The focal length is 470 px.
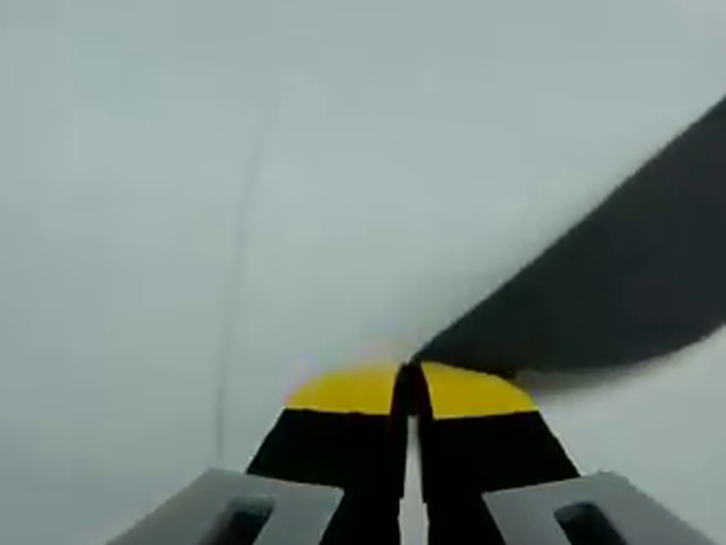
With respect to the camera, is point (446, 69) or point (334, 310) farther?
point (446, 69)

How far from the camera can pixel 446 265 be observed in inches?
8.14

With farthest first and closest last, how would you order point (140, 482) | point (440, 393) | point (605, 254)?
point (605, 254) > point (140, 482) > point (440, 393)

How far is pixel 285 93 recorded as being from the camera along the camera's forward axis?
0.703 feet

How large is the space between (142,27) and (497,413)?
25.3cm

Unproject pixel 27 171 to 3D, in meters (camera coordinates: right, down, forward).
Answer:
(-0.177, -0.040, 0.195)

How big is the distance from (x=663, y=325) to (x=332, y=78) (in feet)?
0.702

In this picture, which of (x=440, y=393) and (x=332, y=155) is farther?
(x=332, y=155)

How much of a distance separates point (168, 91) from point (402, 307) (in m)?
0.155

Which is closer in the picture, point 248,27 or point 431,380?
point 431,380

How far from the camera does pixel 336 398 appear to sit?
0.099 m

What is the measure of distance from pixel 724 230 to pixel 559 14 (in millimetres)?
174

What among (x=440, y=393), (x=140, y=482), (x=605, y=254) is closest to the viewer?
(x=440, y=393)

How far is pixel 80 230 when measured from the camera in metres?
0.193

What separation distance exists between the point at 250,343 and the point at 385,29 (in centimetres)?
17.3

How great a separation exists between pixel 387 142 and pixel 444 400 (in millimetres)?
149

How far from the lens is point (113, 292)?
191 millimetres

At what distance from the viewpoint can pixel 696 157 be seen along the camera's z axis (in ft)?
0.758

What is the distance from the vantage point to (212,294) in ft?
0.641

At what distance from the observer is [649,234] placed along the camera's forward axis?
0.216m

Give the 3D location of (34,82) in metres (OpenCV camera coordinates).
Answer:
(-0.192, -0.093, 0.202)

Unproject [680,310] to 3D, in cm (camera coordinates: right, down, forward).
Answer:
(16.7, 2.9, 21.0)

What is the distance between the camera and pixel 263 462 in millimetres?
76
